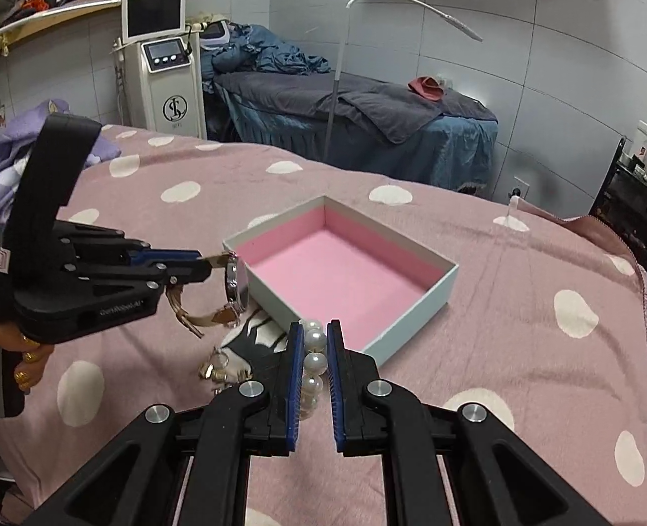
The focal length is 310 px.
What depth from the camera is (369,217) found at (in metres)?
0.346

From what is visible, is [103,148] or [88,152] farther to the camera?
[103,148]

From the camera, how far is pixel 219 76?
161.7 centimetres

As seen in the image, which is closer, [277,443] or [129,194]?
[277,443]

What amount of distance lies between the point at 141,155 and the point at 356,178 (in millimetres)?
462

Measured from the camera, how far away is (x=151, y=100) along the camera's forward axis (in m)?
1.150

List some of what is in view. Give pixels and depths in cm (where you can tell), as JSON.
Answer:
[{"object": "machine", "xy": [165, 79], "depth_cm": 114.0}, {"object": "watch", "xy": [235, 289], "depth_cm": 19.6}, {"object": "pearl bracelet", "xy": [315, 364]}]

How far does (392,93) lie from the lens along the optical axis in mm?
877

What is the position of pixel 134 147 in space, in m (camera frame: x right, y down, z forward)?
(-0.461, -0.277, 0.607)

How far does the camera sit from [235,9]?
6.411ft

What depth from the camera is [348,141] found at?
0.931 meters

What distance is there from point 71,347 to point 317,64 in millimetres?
1908

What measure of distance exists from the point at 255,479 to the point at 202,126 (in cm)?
166.0

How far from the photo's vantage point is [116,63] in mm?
1038

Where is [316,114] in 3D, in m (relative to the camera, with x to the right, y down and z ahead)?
(-0.021, -0.520, 0.994)

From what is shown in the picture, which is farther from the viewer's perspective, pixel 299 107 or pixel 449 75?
pixel 449 75

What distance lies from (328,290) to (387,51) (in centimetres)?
169.3

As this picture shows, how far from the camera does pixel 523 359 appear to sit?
236 mm
